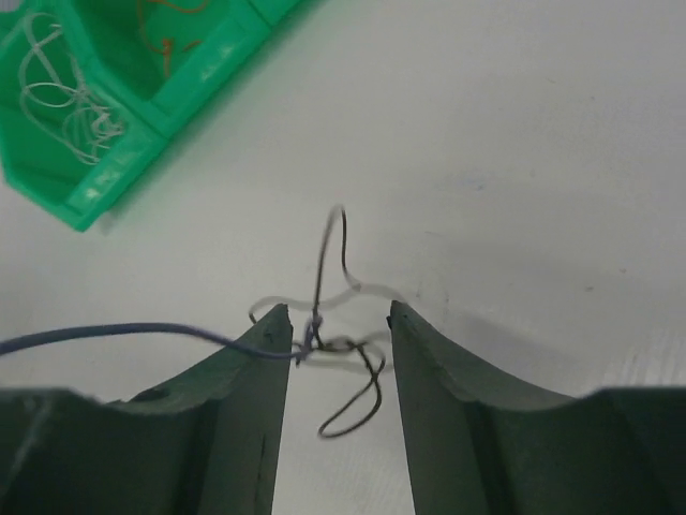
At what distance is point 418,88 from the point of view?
279mm

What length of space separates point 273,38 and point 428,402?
34.4 centimetres

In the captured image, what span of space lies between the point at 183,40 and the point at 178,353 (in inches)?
11.33

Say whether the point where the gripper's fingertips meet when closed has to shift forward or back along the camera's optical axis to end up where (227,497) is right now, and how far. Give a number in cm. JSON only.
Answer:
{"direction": "back", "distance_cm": 7.8}

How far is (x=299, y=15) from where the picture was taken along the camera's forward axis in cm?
34.0

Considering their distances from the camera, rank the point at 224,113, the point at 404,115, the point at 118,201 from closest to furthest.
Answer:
the point at 404,115, the point at 224,113, the point at 118,201

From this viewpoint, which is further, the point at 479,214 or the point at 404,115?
the point at 404,115

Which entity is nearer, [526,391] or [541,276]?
[526,391]

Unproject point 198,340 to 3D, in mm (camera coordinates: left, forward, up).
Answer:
(108, 313, -60)

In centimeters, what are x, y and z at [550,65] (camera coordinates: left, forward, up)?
(-12.3, 24.6, 11.5)

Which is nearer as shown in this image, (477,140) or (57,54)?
(477,140)

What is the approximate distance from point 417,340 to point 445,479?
0.118ft

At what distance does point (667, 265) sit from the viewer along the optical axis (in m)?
0.198

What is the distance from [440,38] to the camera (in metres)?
0.282

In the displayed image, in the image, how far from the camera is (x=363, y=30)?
31.0 centimetres

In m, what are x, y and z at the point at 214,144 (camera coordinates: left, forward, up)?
(0.108, 0.350, 0.098)

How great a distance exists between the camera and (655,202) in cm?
20.7

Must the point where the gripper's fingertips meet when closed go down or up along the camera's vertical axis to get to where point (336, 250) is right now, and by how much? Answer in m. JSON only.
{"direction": "up", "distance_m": 0.024}

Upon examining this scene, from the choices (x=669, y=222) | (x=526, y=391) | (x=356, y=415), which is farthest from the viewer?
(x=356, y=415)

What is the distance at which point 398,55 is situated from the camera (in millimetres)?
292

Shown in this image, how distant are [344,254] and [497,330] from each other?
0.345ft

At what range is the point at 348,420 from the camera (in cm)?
24.9

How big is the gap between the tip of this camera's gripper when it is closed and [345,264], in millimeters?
124

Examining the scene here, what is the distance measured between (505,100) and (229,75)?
23.2 centimetres

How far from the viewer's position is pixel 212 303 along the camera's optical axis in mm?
314

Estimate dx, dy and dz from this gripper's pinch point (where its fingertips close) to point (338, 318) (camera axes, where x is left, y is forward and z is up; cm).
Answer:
(0.2, 11.7, -1.9)

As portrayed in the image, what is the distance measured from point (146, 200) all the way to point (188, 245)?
0.245ft
